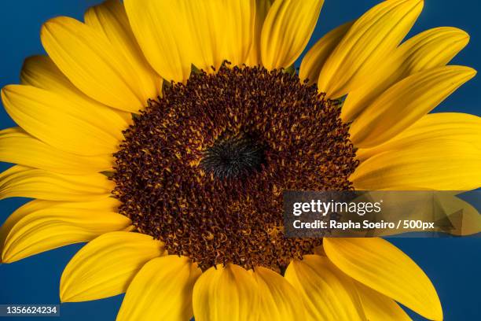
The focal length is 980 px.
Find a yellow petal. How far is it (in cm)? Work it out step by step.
Pixel: (405, 104)
Opposite edges: (350, 138), (470, 68)
Span in the image = √((470 - 350)² + (138 - 68)²) = 139 px
Actual span ≈ 4.4 cm
Depth = focal length × actual span / span in the image = 980 × 4.4 / 139 = 31.0 cm
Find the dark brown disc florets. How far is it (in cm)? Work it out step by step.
Pixel: (230, 165)
Opposite edges: (119, 208), (346, 125)
Span in the image = √((346 - 119)² + (208 - 125)²) = 242 px
Actual span ≈ 7.9 cm
Depth = focal length × actual span / span in the image = 980 × 7.9 / 242 = 32.0 cm
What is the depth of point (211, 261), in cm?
30.6
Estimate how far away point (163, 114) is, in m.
0.34
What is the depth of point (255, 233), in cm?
30.6
